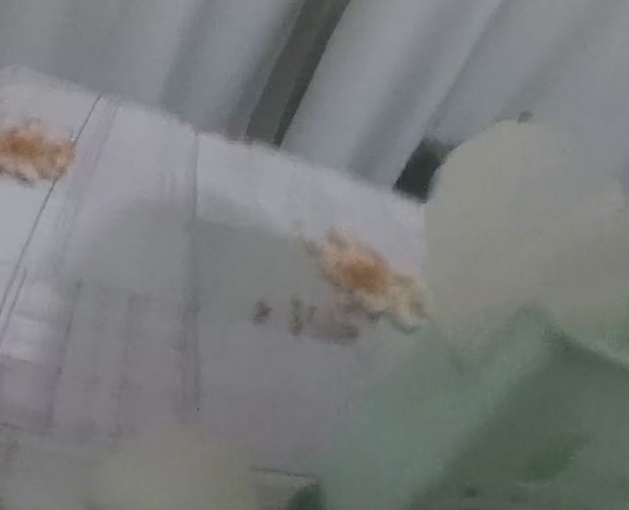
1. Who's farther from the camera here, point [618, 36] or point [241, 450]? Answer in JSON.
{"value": "point [618, 36]"}
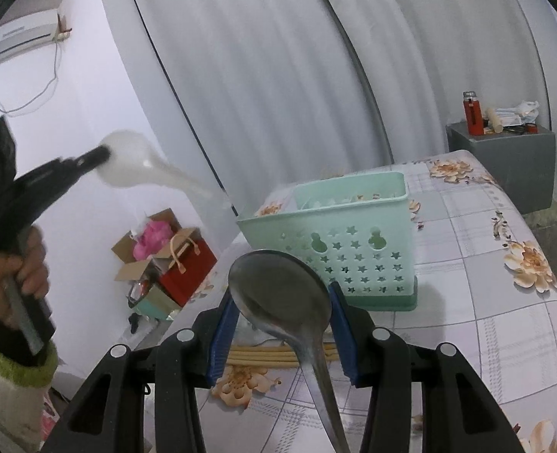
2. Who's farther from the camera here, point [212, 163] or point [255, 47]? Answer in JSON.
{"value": "point [212, 163]"}
